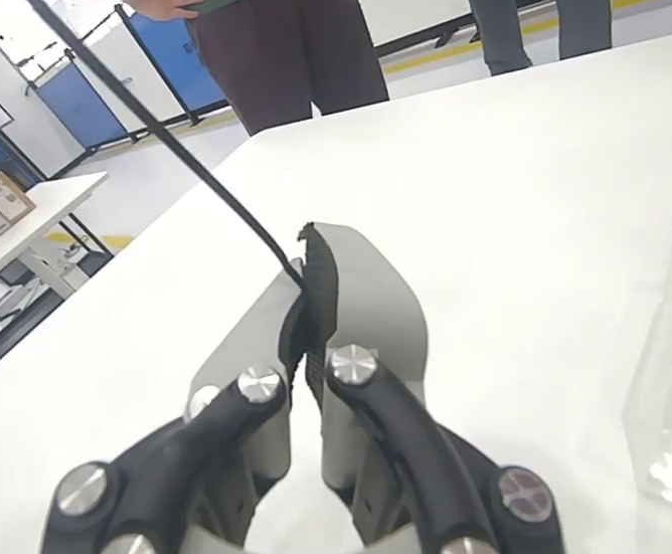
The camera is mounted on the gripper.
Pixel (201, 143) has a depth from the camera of 311.4 cm.
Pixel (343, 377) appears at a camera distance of 8.4 cm.
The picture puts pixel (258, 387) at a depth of 8.3 cm.
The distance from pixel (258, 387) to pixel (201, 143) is 329.9 cm.
